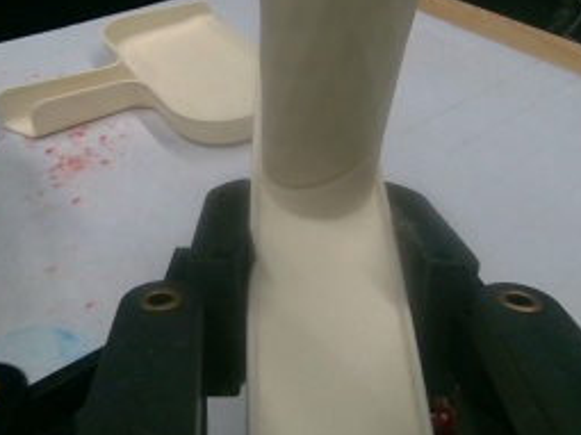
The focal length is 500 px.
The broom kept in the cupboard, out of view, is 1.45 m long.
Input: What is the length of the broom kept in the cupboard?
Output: 1.45 m
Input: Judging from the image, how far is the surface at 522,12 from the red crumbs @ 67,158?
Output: 165.7 centimeters.
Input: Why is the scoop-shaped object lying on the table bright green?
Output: It isn't green; the scoop-shaped object on the table is cream-coloured.
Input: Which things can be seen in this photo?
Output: A dark gripper holding a cream-coloured object, a cream scoop-shaped object, red specks and a bluish smudge on a pale surface.
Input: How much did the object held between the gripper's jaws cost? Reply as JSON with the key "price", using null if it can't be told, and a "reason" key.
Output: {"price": null, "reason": "The photo can't show what the object cost."}
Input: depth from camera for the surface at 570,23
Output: 164.3 centimeters.
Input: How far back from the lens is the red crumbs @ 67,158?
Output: 27.4 centimeters.
